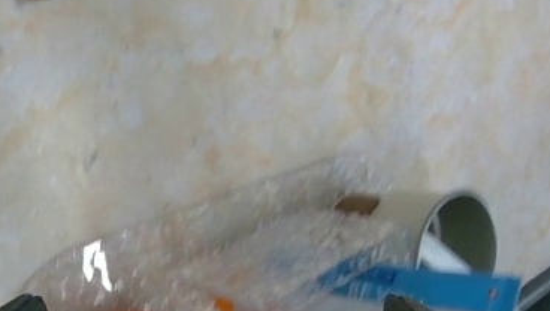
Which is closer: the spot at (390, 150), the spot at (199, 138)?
spot at (199, 138)
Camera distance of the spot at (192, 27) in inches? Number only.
14.0
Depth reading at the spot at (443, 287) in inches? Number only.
11.8
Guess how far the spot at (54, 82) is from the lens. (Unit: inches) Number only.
12.1
